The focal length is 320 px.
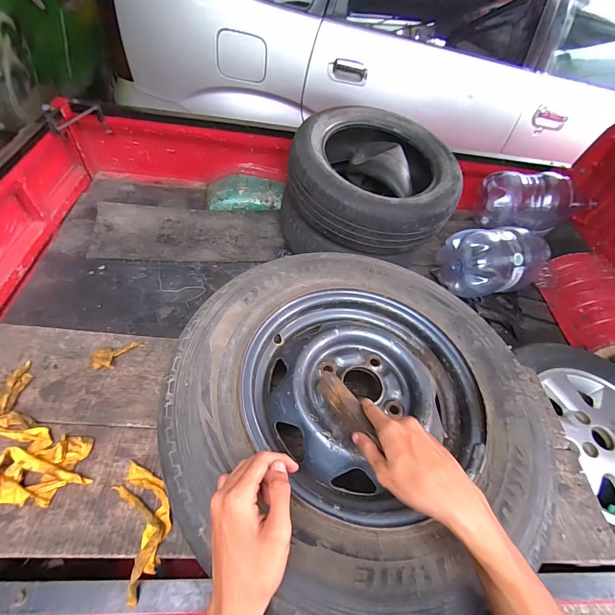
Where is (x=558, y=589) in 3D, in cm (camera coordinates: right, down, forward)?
(40.9, 45.8, 52.8)

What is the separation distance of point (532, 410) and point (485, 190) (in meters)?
1.186

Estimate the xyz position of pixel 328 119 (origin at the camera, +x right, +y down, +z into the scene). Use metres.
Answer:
(0.070, -0.620, 1.073)

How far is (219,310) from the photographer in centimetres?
50.2

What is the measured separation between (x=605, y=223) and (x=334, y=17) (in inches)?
52.18

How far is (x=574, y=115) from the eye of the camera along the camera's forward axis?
1.447 metres

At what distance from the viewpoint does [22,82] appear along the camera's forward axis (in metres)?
1.656

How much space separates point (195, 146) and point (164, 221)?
1.206 feet

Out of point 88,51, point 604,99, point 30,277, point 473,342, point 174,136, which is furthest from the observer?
point 88,51

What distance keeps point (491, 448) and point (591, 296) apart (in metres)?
1.120

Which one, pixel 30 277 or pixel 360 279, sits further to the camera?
pixel 30 277

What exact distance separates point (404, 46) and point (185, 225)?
1.244m

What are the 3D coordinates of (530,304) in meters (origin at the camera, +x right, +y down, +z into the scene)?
(0.857, -0.010, 1.245)

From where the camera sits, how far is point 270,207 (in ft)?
4.400

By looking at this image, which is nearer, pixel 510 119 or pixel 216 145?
pixel 216 145

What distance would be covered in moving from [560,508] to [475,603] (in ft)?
1.124

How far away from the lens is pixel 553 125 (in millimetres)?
1471

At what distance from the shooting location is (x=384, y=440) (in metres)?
0.341

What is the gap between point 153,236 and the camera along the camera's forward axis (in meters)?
1.204

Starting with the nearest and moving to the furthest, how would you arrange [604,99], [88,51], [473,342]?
[473,342] → [604,99] → [88,51]

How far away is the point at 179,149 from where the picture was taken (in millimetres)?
1364

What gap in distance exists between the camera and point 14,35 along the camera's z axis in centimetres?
153.5
